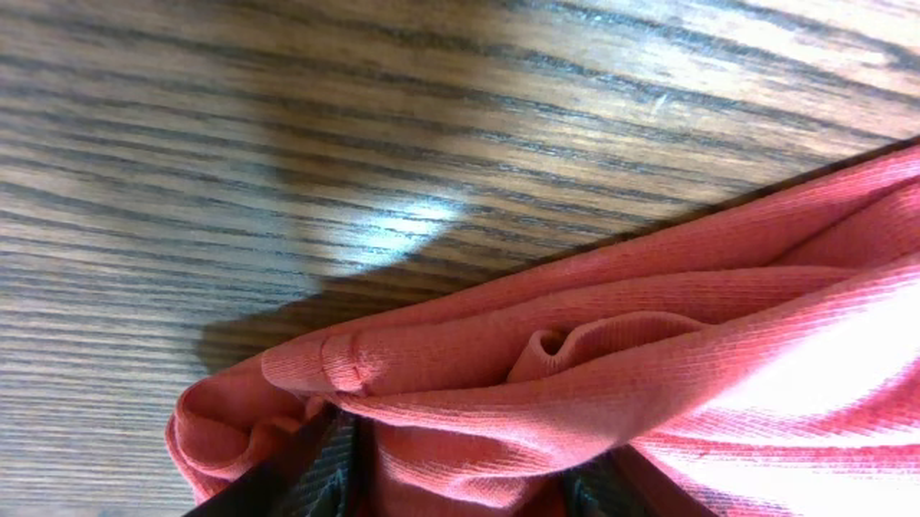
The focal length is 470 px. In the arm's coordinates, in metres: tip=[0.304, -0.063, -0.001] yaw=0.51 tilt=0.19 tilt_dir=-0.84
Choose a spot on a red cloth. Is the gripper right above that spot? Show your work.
Red cloth: at (710, 343)
Where the gripper would land: (456, 424)
Error right in the picture: about 0.034 m
Error up in the picture: about 0.037 m
Picture right, in the arm's axes = (cos(yaw), sin(yaw)) = (cos(0.51), sin(0.51)) = (0.873, 0.488)
Picture up, in the arm's axes = (-sin(yaw), cos(yaw)) = (-0.488, 0.873)
Move = error right * picture right + error up * picture up = 0.034 * (0.873, 0.488) + 0.037 * (-0.488, 0.873) = (0.012, 0.049) m
New position = tip + move = (0.304, -0.063) + (0.012, 0.049) = (0.316, -0.014) m
Distance to move = sqrt(0.012^2 + 0.049^2) = 0.050 m
Lined up (within 0.02 m)? 0.050 >= 0.02, so no
